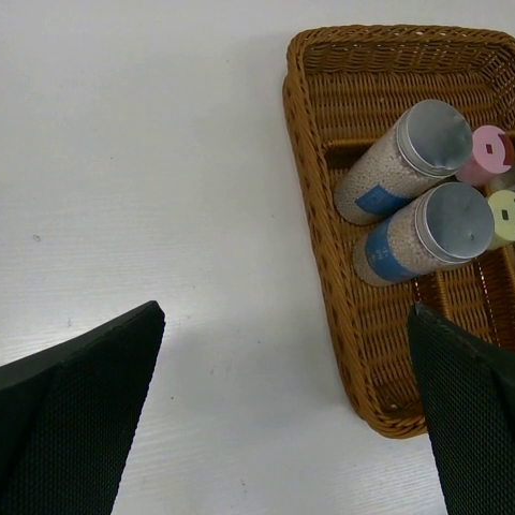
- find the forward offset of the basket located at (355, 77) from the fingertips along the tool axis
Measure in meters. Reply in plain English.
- About 0.383 m.
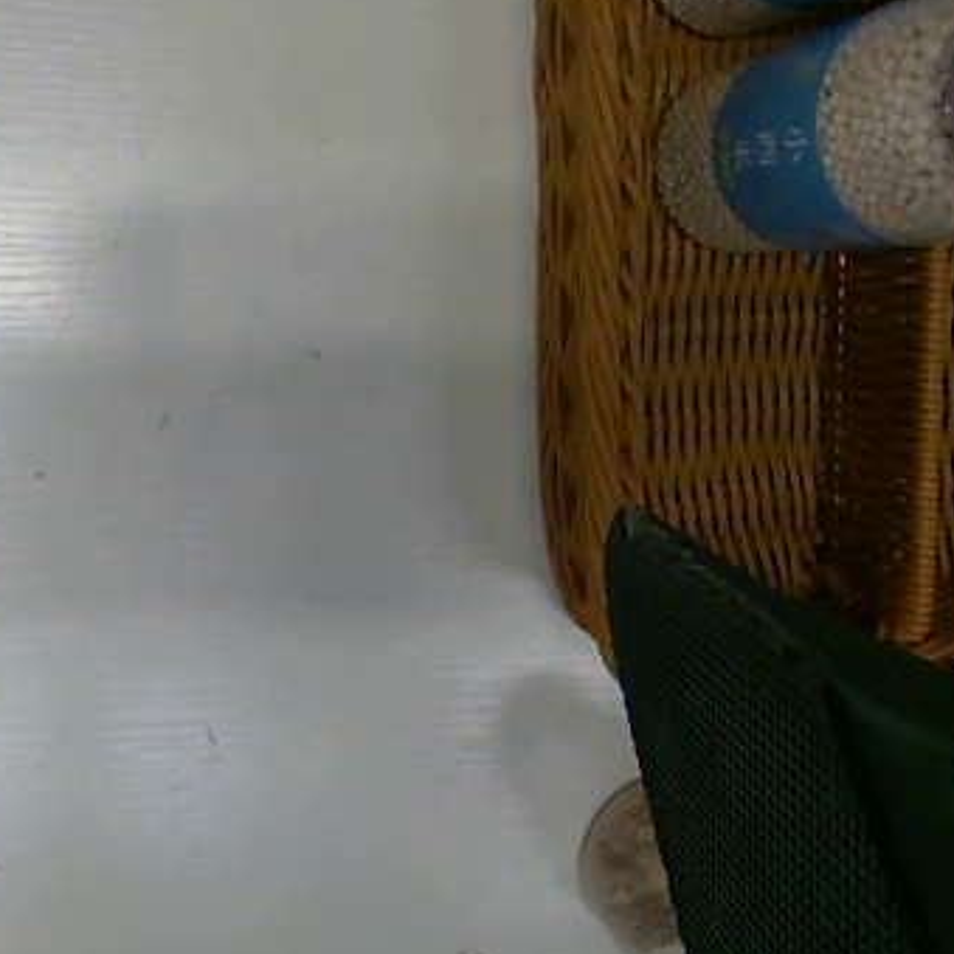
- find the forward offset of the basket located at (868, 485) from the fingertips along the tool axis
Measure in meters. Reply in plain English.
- About 0.118 m.
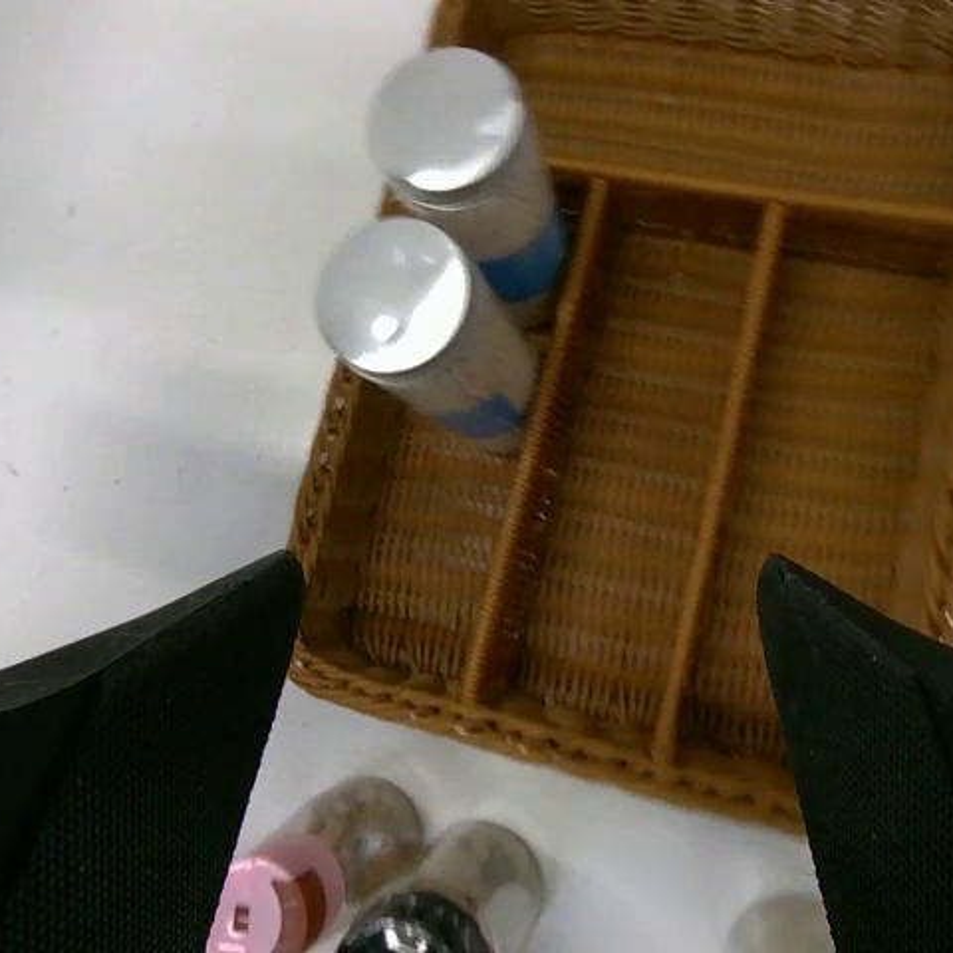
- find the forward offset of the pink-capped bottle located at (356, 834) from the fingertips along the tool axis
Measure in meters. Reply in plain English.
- About 0.022 m.
